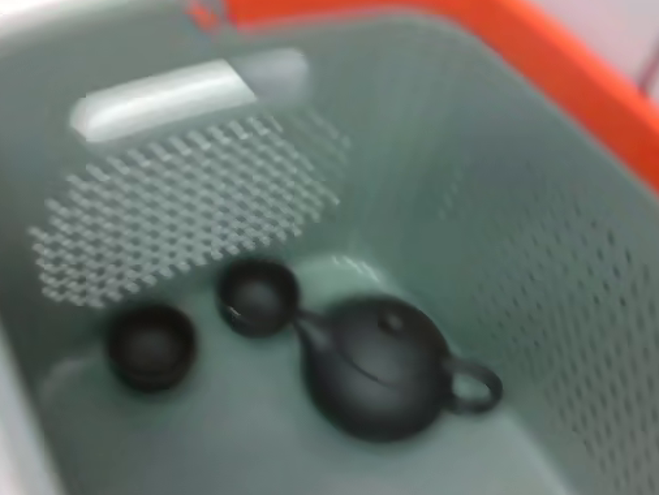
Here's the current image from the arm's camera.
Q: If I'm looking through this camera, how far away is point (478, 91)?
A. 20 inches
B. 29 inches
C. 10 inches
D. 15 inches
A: D
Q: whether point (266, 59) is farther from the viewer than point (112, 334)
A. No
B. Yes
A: A
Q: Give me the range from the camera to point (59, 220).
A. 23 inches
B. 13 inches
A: B
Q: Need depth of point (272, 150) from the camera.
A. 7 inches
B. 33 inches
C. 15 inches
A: C
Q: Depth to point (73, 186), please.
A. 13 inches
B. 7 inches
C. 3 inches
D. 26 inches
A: A
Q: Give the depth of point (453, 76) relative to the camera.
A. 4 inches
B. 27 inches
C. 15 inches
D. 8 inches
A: C
